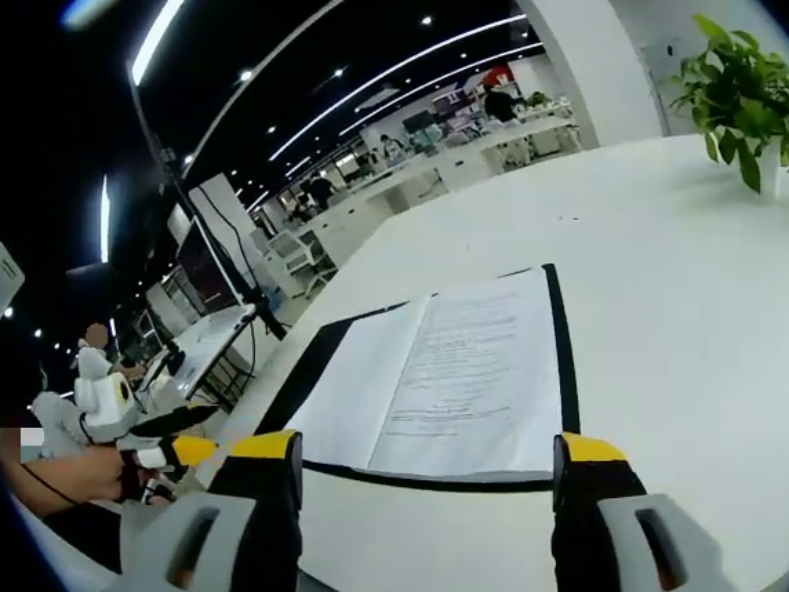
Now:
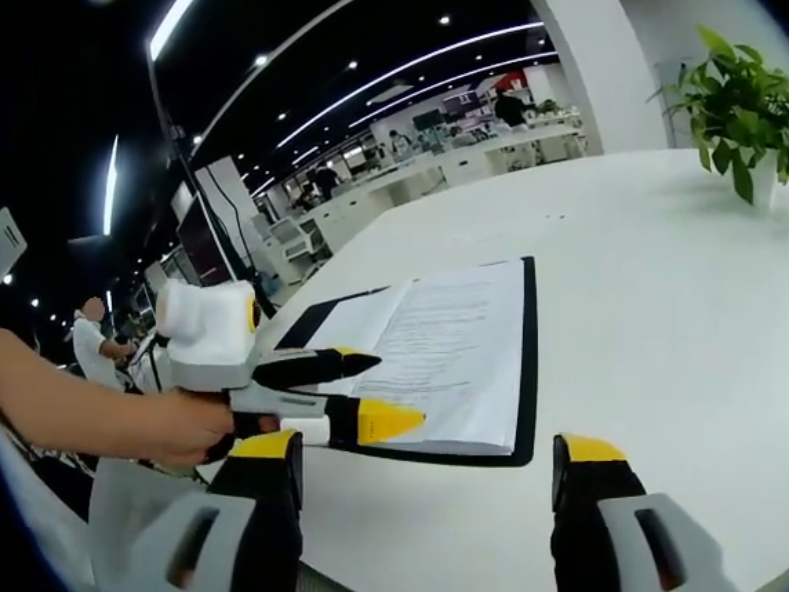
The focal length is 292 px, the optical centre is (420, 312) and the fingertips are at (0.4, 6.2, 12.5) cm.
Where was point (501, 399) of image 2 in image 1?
[546, 422]
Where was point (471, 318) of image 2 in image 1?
[500, 335]
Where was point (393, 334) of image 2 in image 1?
[420, 357]
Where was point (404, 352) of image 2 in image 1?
[436, 377]
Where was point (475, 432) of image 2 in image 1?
[525, 459]
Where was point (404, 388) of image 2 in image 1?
[442, 416]
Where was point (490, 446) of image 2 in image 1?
[539, 472]
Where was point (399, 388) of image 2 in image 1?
[436, 417]
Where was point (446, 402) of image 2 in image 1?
[490, 430]
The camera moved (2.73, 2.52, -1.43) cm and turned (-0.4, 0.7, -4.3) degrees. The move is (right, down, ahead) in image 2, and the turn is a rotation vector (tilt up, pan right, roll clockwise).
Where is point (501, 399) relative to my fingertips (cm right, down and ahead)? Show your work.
In image 1: (546, 422)
Lens distortion: too large to triangulate
Depth by eye ≈ 23.2 cm
Right of the camera ≈ 6.8 cm
Down from the camera ≈ 7.4 cm
Offset = (right, down, depth) − fingertips = (6.8, 7.4, 23.2) − (0.4, 6.2, 12.5) = (6.4, 1.2, 10.7) cm
Would closing now pinch that exact spot? no
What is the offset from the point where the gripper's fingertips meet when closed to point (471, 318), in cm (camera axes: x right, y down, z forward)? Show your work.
In image 1: (500, 335)
Lens distortion: too large to triangulate
Depth by eye ≈ 34.7 cm
Right of the camera = (x − centre x) × depth / focal length = (471 − 420) × 34.7 / 292 = 6.1 cm
Down from the camera = (y − centre y) × depth / focal length = (318 − 312) × 34.7 / 292 = 0.7 cm
Offset = (right, down, depth) − fingertips = (6.1, 0.7, 34.7) − (0.4, 6.2, 12.5) = (5.7, -5.5, 22.2) cm
Would closing now pinch that exact spot? no
